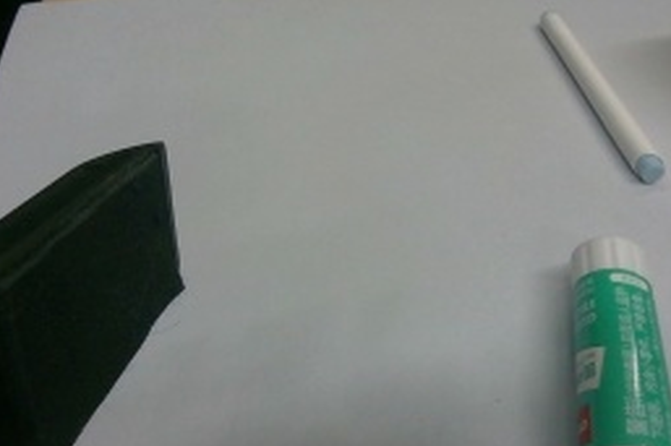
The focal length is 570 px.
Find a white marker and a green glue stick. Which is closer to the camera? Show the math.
White marker: at (640, 152), depth ≈ 24.5 cm
Green glue stick: at (625, 395), depth ≈ 14.4 cm
Compare the depths: 14.4 < 24.5
Closer to the camera: green glue stick
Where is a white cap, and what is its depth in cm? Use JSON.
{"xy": [604, 254], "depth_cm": 18.3}
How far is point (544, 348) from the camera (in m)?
0.182
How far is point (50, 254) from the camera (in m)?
0.061
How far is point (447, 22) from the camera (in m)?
0.356
